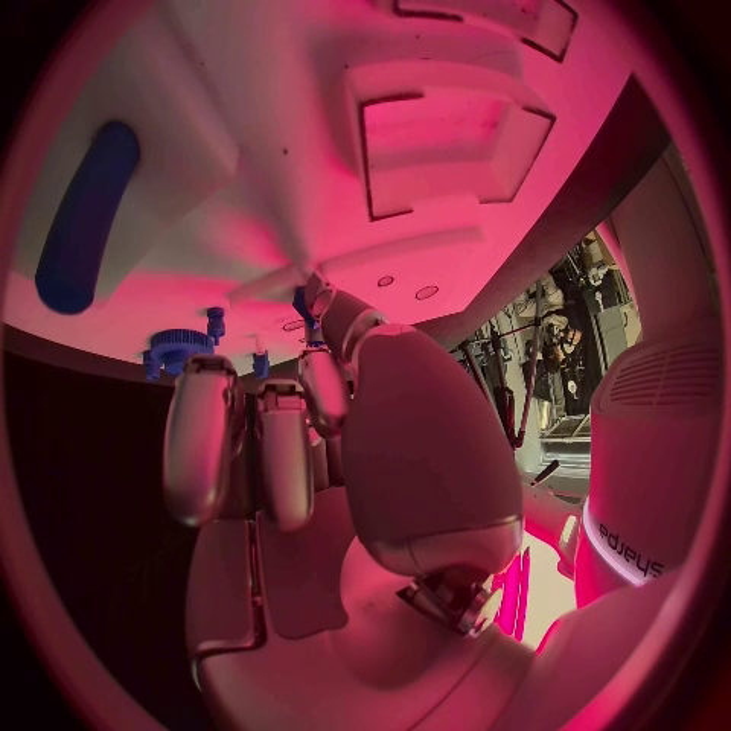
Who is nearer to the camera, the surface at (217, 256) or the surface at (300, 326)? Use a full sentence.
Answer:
The nearer to the camera, of the surface at (217, 256) and the surface at (300, 326), is the surface at (217, 256).
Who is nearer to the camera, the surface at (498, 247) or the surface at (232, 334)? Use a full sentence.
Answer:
The nearer to the camera, of the surface at (498, 247) and the surface at (232, 334), is the surface at (498, 247).
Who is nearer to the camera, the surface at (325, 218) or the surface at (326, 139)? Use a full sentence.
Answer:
The nearer to the camera, of the surface at (325, 218) and the surface at (326, 139), is the surface at (326, 139).
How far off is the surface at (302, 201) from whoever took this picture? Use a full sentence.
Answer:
The camera is separated from the surface at (302, 201) by 0.081 m.
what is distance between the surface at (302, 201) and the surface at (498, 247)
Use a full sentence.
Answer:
Measured in 3D, the distance from the surface at (302, 201) to the surface at (498, 247) is 0.156 m.
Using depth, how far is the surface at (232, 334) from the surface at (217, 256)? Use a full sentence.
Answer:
As the crow flies, the surface at (232, 334) to the surface at (217, 256) is 0.096 m.
